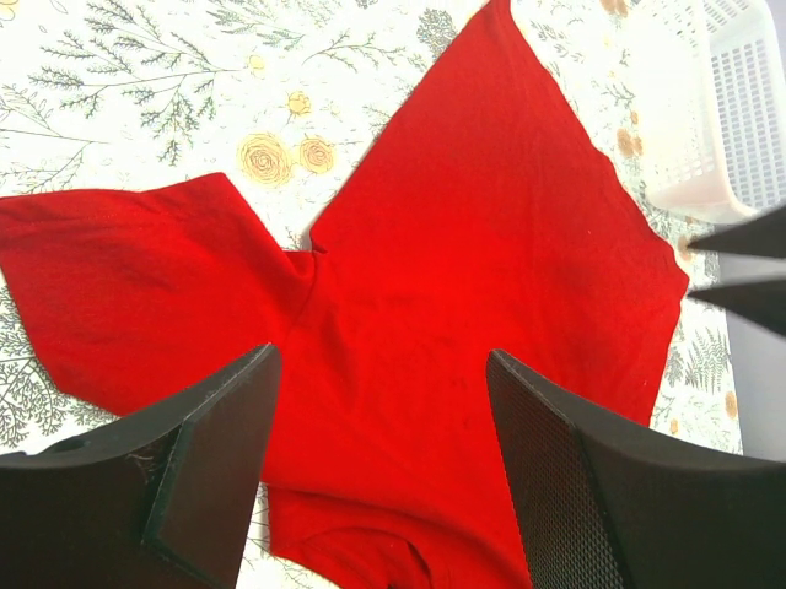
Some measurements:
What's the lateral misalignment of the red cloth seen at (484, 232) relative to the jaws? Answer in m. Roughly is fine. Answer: Right 0.09 m
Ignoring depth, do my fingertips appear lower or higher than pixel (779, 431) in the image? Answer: Higher
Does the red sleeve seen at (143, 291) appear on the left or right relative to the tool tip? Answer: Left
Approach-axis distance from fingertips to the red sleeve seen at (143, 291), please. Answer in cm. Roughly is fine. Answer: About 9 cm
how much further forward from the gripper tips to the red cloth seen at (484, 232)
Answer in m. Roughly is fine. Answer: About 0.24 m
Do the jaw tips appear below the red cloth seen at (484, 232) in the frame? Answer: Yes
